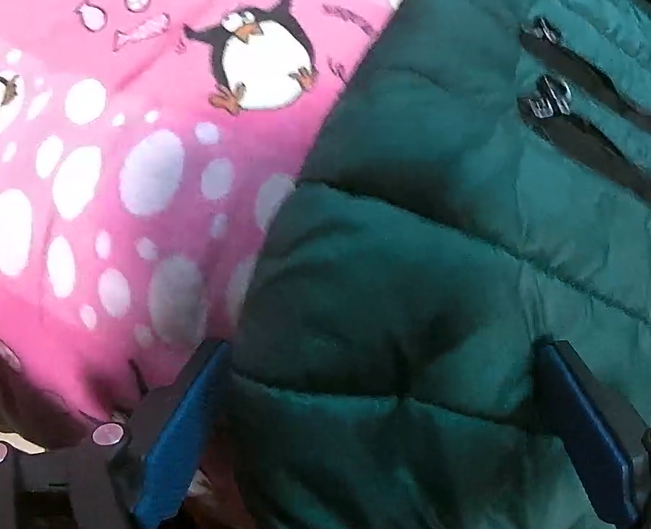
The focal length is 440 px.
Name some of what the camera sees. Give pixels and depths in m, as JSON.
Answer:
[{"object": "pink penguin blanket", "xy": [55, 67], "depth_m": 0.119}, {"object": "dark green quilted jacket", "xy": [508, 211], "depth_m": 0.108}]

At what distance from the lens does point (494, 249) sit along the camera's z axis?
105 millimetres

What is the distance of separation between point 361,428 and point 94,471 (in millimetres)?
57

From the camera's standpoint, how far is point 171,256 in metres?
0.115

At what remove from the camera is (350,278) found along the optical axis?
96 millimetres

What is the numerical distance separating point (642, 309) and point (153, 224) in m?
0.151

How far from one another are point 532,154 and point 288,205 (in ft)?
0.240

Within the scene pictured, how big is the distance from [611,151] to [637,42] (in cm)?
10.8

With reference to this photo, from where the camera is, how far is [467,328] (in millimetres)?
100

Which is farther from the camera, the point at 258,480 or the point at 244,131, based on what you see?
the point at 244,131

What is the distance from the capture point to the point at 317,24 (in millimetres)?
137

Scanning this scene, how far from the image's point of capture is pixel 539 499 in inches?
3.89

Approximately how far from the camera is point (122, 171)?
0.377 ft

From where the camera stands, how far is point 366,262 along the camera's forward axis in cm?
9.7

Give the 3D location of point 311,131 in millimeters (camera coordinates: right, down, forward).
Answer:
(-5, -39, 125)

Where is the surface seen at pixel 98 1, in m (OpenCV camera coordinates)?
(-0.090, -0.095, 0.129)

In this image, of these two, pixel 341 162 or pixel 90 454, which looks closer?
pixel 90 454

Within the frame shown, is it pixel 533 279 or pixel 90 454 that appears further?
pixel 533 279
